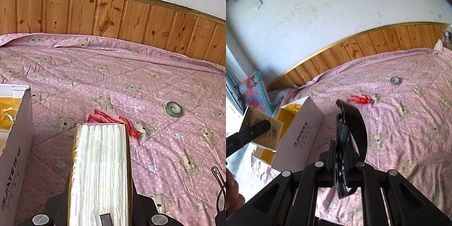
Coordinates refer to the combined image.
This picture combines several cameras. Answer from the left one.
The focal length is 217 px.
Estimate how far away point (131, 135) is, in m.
0.473
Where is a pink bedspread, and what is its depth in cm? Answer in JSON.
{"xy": [222, 130], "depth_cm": 53.1}
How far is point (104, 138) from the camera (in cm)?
9.0
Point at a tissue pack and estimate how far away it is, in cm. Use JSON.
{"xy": [99, 183], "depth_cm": 7.9}
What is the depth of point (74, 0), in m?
0.634
